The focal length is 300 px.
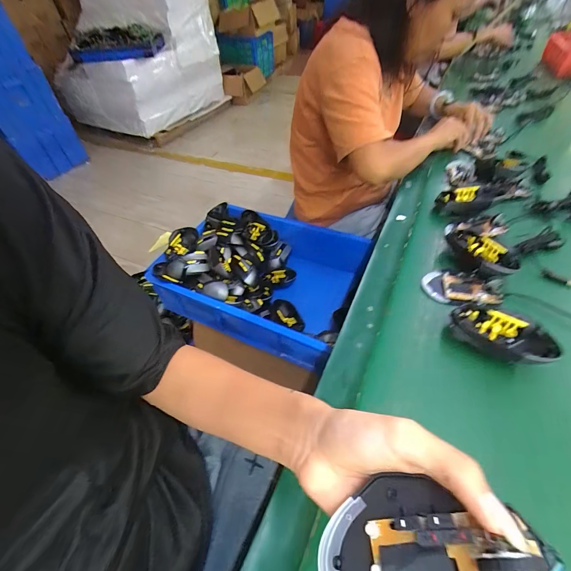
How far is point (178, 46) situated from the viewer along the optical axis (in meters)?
2.159

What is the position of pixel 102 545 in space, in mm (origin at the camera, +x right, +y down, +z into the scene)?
(-169, 239, 277)

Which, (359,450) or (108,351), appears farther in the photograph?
(108,351)

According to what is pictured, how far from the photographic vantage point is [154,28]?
6.757 feet

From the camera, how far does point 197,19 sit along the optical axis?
2.144 metres

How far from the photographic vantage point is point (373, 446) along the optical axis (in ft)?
0.593

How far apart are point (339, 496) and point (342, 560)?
33 mm

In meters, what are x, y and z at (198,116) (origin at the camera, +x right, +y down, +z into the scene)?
(-0.728, -1.406, 2.513)

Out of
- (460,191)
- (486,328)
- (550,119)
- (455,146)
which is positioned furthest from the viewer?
(550,119)

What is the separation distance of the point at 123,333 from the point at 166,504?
0.667 ft

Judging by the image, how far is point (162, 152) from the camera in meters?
2.381

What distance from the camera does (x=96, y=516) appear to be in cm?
28.0

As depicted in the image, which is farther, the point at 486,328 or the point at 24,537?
the point at 486,328

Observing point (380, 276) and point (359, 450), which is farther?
point (380, 276)

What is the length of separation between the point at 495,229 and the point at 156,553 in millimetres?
670

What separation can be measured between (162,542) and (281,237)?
31.04 inches

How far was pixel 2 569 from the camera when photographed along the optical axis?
209mm

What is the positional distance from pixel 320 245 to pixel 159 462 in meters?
0.724

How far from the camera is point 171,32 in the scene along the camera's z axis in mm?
2101

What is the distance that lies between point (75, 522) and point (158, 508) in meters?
0.080

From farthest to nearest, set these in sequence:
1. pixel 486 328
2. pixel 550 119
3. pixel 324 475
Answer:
pixel 550 119
pixel 486 328
pixel 324 475

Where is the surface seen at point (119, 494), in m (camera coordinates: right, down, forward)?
(-0.166, 0.209, 0.302)

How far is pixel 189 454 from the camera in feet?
1.192
